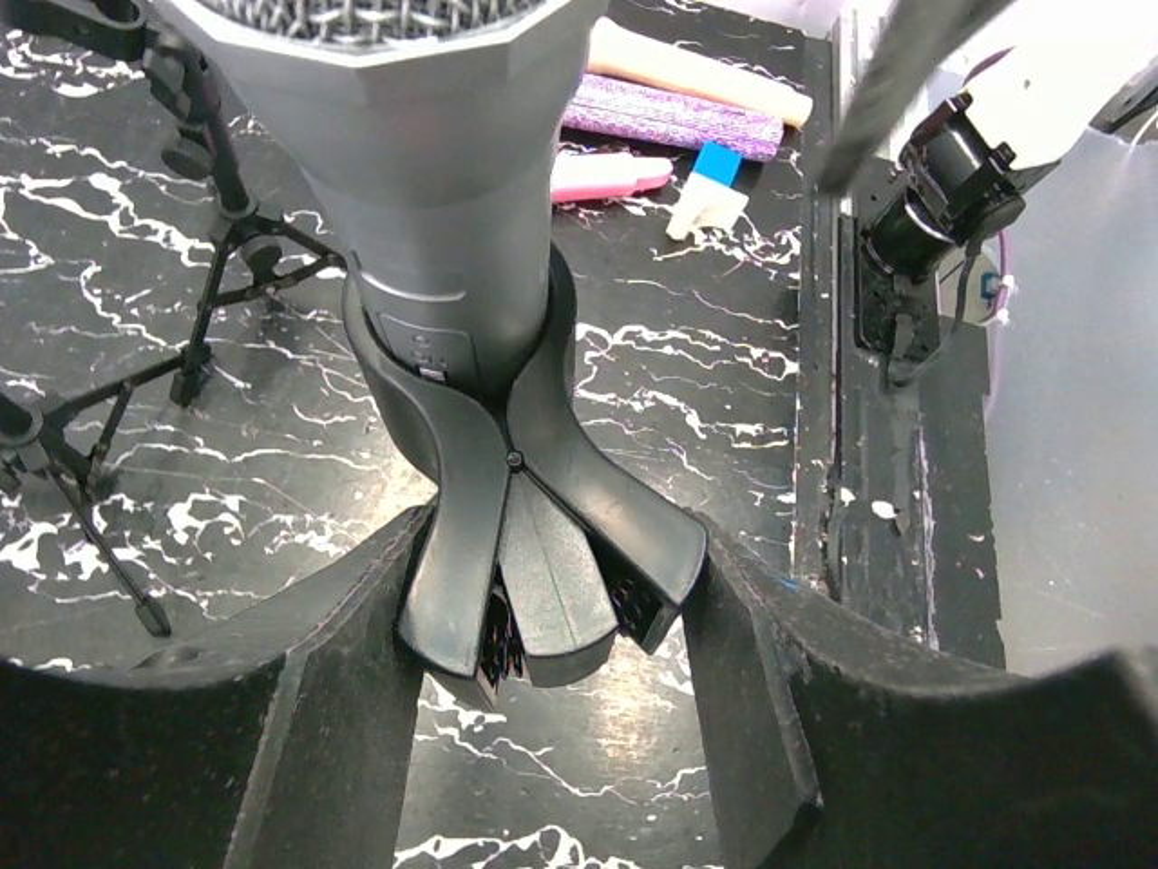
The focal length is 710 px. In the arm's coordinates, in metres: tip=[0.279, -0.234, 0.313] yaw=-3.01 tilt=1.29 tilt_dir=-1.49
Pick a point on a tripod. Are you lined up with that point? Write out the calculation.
Tripod: at (111, 28)
Spot straight below the gripper: (556, 526)
Offset right in the picture ≈ -0.171 m
Offset up in the picture ≈ 0.222 m
Picture right, in the arm's axes = (cos(yaw), sin(yaw)) = (cos(-3.01), sin(-3.01)) = (-0.991, -0.131)
Picture up, in the arm's axes = (-sin(yaw), cos(yaw)) = (0.131, -0.991)
Move = offset right × picture right + offset up × picture up = -0.171 × (-0.991, -0.131) + 0.222 × (0.131, -0.991) = (0.199, -0.198) m
Target = tip + move = (0.279, -0.234) + (0.199, -0.198) = (0.478, -0.432) m
Length of the move = √(0.199² + (-0.198)²) = 0.281 m
Lined up (within 0.02 m)? 0.281 ≥ 0.02, so no
